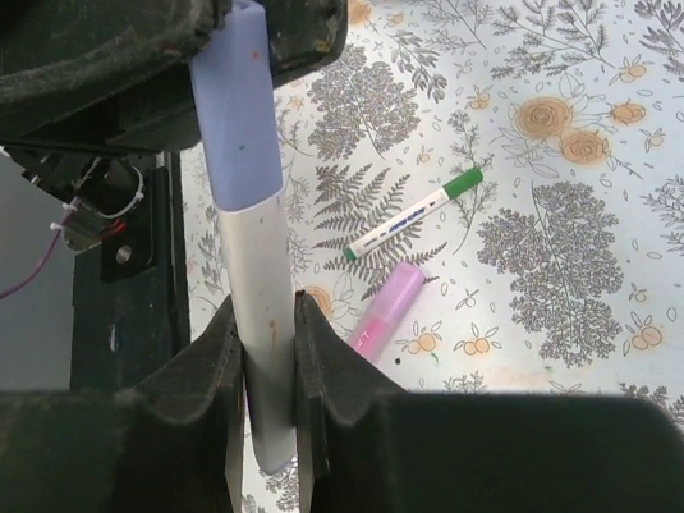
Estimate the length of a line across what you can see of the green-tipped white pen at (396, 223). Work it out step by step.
Real size ≈ 12.3 cm
Endpoints: (345, 256), (481, 171)
Size in the image = √((481 − 345)² + (256 − 171)²) = 160 px
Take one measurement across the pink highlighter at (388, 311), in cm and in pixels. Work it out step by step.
Real size ≈ 2.4 cm
Endpoints: (372, 300), (401, 319)
Size in the image = √((401 − 372)² + (319 − 300)²) = 35 px
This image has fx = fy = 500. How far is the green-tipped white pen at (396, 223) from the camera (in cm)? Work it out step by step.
Distance from the camera = focal length × real size ÷ size in the image = 500 × 12.3 ÷ 160 = 38.4 cm
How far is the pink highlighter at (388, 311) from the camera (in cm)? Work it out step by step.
Distance from the camera = focal length × real size ÷ size in the image = 500 × 2.4 ÷ 35 = 34.3 cm
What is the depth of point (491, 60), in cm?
43.2
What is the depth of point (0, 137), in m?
0.11
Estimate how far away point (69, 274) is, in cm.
56.5
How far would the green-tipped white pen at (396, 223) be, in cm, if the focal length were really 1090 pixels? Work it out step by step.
Distance from the camera = focal length × real size ÷ size in the image = 1090 × 12.3 ÷ 160 = 83.8 cm
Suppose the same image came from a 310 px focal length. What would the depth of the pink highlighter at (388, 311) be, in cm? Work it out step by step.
Distance from the camera = focal length × real size ÷ size in the image = 310 × 2.4 ÷ 35 = 21.3 cm
